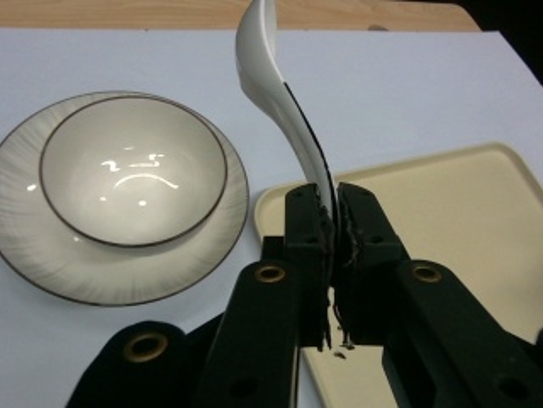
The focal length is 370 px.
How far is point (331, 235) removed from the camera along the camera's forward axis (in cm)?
9.2

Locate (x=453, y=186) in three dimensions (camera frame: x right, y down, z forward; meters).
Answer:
(0.212, -0.021, 0.415)

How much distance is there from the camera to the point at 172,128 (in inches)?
10.99

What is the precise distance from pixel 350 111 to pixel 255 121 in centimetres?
12.1

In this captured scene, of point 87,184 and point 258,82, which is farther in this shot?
point 87,184

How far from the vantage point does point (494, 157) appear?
45.9cm

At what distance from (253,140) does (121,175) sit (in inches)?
5.26

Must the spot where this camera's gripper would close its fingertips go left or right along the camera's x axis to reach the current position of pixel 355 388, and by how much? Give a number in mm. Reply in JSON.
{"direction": "right", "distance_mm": 50}

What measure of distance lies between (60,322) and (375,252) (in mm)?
252

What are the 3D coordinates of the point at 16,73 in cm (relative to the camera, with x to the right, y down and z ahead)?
(-22.5, -11.5, 33.6)

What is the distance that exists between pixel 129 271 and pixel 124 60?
0.732 feet

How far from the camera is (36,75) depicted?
340 millimetres

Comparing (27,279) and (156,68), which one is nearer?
(27,279)

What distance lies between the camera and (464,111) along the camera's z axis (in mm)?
490

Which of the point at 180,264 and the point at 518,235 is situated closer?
the point at 180,264

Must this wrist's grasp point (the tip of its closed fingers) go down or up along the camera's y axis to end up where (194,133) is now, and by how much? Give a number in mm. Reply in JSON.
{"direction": "up", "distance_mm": 60}

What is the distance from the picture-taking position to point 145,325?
6.3 centimetres

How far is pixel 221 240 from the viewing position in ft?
0.952

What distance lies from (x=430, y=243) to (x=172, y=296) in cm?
25.4

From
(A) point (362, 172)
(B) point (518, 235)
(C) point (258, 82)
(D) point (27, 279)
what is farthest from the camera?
(B) point (518, 235)

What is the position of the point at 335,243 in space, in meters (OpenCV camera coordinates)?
(0.016, 0.010, 0.092)

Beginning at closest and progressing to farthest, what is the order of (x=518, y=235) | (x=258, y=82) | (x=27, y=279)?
(x=258, y=82)
(x=27, y=279)
(x=518, y=235)

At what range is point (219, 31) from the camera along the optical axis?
16.98 inches

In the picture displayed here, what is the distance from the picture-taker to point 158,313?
27.4cm

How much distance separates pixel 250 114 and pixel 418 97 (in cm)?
23.9

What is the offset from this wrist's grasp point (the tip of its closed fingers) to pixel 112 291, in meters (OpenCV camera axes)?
(-0.122, 0.051, 0.140)

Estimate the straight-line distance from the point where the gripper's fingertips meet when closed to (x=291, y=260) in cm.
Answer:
3.4
